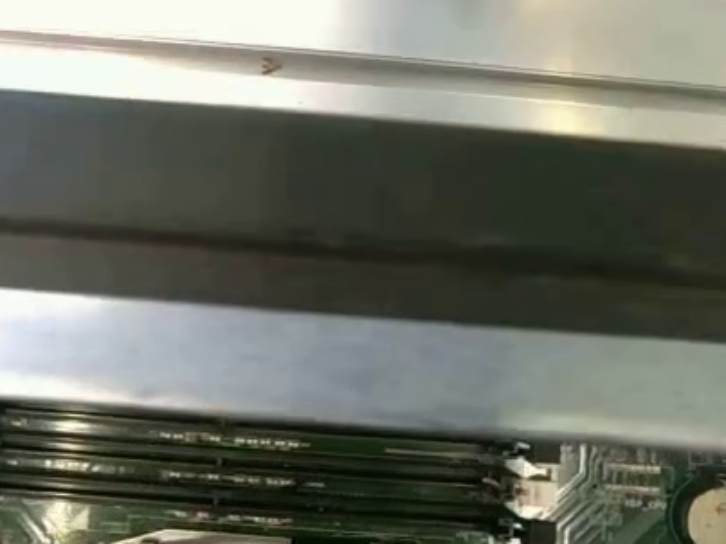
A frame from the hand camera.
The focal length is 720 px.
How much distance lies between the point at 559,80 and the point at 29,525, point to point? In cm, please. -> 20.6
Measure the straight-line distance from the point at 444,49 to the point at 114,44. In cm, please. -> 10.5
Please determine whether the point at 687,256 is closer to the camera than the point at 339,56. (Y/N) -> Y.
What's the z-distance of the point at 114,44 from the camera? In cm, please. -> 22.1
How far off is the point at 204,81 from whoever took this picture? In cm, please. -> 22.5
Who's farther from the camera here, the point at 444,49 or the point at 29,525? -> point at 444,49
